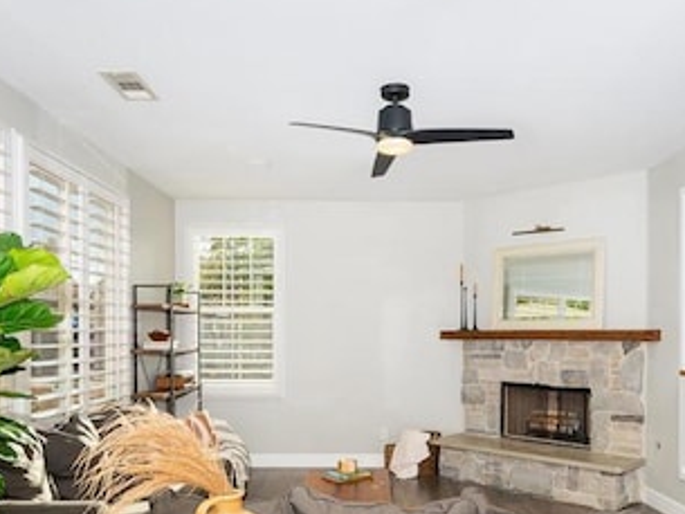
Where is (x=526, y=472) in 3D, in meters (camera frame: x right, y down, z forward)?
(1.48, 1.74, 4.78)

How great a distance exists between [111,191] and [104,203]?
125 mm

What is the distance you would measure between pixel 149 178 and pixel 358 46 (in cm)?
305

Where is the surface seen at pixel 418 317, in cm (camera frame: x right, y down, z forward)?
(76, 62, 607)

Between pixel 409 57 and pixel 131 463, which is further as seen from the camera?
pixel 409 57

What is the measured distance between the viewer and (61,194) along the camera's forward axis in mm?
4053

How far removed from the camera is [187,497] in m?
1.92

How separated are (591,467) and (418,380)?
6.43 feet

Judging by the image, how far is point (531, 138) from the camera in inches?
166

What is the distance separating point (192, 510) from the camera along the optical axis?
1.83 metres

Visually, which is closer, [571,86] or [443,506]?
[443,506]

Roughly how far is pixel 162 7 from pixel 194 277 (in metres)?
3.80

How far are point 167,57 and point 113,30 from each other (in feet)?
0.97

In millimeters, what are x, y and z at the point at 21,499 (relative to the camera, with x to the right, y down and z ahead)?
(-1330, 1018, 2556)

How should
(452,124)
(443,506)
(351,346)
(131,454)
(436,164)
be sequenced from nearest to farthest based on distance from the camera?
(131,454)
(443,506)
(452,124)
(436,164)
(351,346)

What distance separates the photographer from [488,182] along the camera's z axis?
5434mm

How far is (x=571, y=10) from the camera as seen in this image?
2602 millimetres

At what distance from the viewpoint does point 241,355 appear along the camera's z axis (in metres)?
6.11

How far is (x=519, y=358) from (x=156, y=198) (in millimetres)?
3520

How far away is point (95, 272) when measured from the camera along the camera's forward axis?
14.7ft

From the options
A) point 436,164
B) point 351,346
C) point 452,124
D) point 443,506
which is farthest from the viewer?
point 351,346

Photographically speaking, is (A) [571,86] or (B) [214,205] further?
(B) [214,205]

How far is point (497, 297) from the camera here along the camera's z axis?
5735 mm
